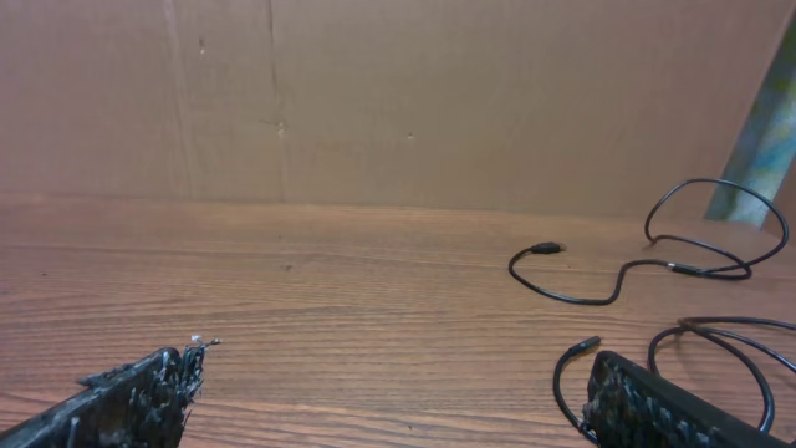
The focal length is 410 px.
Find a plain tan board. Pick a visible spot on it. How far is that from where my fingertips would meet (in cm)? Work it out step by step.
Where the fingertips would meet: at (393, 370), depth ≈ 9.5 cm
Plain tan board: at (510, 105), depth ≈ 56.5 cm
Ahead = object depth − fingertip depth = 56.5 − 9.5 = 47.0 cm
Right of the fingertips ≈ 16.3 cm
Down from the fingertips ≈ -19.9 cm
Total distance = √(ahead² + right² + down²) = √(47.0² + 16.3² + (-19.9)²) = 53.6 cm
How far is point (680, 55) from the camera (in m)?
0.529
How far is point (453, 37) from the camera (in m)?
0.533
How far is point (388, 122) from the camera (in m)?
0.582
